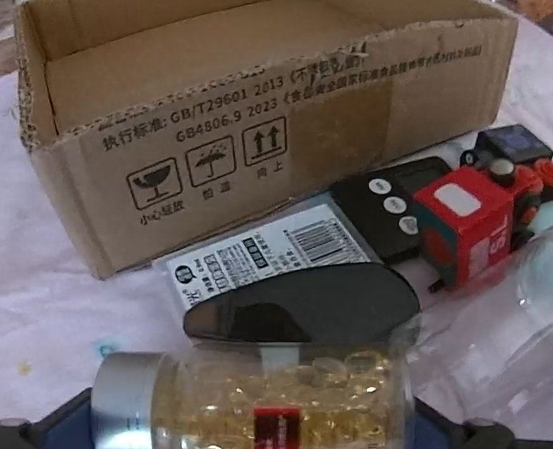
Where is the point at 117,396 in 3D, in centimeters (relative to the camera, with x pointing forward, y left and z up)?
(12.0, 4.4, -4.7)

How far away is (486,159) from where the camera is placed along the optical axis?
8.70 inches

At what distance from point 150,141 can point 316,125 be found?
74 millimetres

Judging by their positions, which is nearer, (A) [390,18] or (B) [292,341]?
(B) [292,341]

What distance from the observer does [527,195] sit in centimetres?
17.0

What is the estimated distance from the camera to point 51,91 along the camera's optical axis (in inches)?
11.93

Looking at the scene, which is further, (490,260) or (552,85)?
(552,85)

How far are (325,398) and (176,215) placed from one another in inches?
4.20

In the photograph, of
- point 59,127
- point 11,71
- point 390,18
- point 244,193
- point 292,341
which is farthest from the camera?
point 11,71

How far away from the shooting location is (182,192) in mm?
189

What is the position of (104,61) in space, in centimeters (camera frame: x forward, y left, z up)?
(33.1, 12.7, 12.7)

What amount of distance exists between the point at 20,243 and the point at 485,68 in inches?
10.28

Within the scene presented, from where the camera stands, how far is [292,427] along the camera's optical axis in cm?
11.5

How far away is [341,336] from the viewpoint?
15.8 cm

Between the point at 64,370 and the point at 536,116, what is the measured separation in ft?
1.062

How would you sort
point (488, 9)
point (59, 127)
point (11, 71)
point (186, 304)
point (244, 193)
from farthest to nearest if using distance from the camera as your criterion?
point (11, 71)
point (59, 127)
point (488, 9)
point (244, 193)
point (186, 304)

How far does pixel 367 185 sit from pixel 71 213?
0.447 feet

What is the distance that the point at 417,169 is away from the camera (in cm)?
23.8

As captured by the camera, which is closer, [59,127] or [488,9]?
[488,9]

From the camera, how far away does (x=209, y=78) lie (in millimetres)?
297

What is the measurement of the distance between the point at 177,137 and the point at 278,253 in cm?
6.4

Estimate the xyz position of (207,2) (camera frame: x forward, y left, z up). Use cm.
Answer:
(38.2, 5.7, 19.6)

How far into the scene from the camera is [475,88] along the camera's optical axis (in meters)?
0.240
